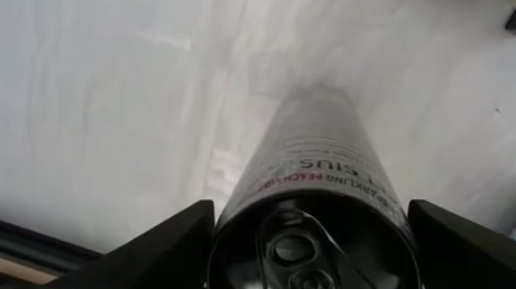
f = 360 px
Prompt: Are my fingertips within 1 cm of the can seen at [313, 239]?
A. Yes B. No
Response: B. No

